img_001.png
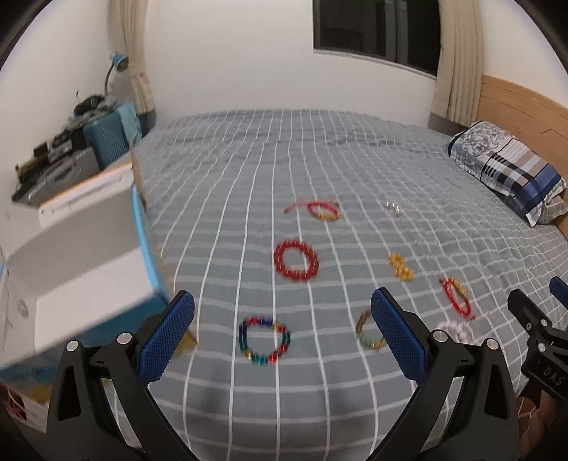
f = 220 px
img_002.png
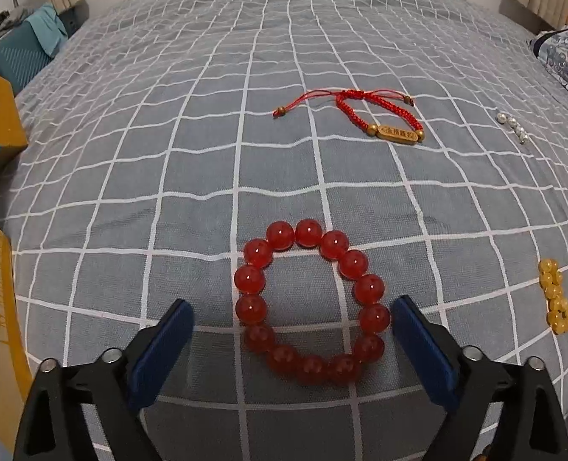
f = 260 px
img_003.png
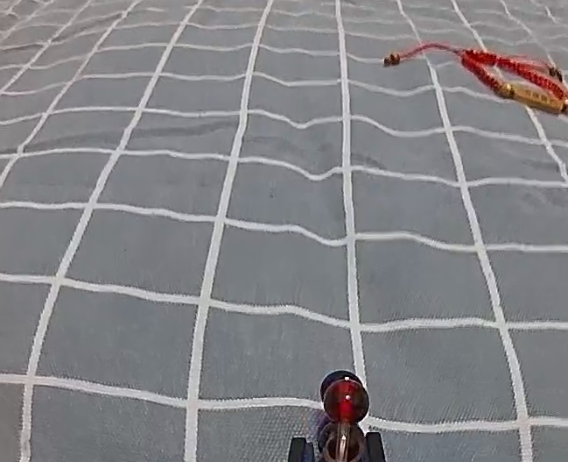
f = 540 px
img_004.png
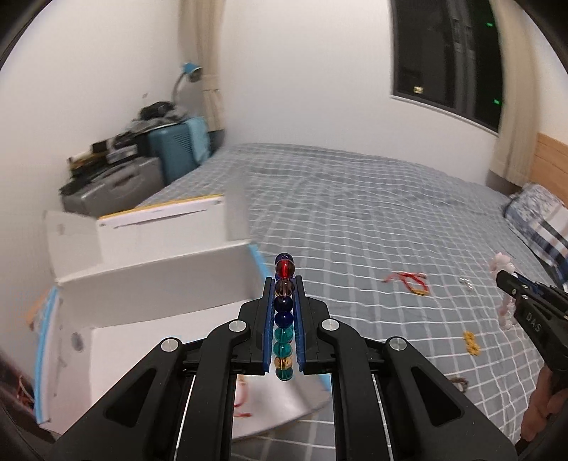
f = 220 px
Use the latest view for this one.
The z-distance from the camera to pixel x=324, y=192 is 82.6 cm.
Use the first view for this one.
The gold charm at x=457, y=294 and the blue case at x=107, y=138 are 135.5 cm apart.
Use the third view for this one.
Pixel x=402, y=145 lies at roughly 23.4 cm from the camera.
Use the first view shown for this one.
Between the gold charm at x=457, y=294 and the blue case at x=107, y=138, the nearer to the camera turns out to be the gold charm.
